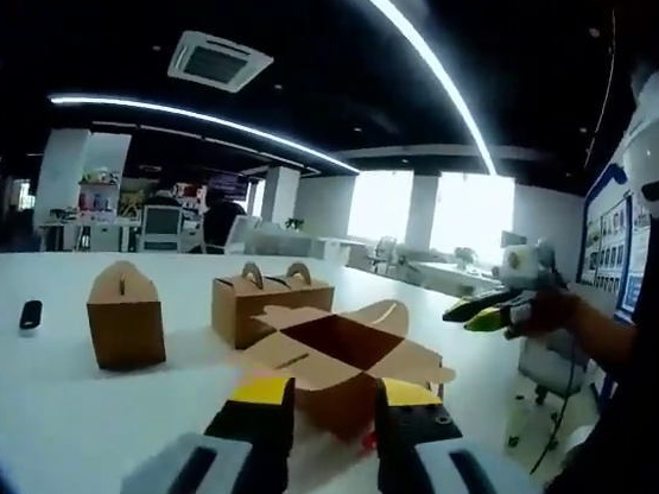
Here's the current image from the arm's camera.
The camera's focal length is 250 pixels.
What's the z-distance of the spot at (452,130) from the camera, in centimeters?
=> Approx. 314.8 centimeters
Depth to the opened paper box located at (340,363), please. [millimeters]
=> Approx. 183 millimeters
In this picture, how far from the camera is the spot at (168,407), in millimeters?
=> Approx. 166 millimeters
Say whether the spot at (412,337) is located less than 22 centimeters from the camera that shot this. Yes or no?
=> No
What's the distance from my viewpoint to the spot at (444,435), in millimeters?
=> Approx. 53 millimeters
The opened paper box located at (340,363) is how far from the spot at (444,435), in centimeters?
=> Approx. 13.8 centimeters
